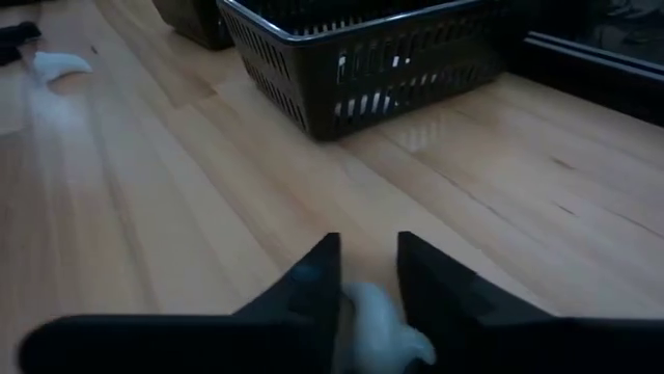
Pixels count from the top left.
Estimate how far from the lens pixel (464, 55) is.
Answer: That's 165 millimetres.
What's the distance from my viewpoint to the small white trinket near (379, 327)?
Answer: 83 millimetres from the camera.
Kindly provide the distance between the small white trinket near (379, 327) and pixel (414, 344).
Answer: About 9 millimetres apart.
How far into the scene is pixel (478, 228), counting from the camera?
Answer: Depth: 111 millimetres.
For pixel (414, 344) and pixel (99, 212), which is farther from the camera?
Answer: Pixel (99, 212) is further away.
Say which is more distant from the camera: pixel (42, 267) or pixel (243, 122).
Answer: Pixel (243, 122) is more distant.
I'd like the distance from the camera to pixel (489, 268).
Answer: Depth: 100 millimetres.
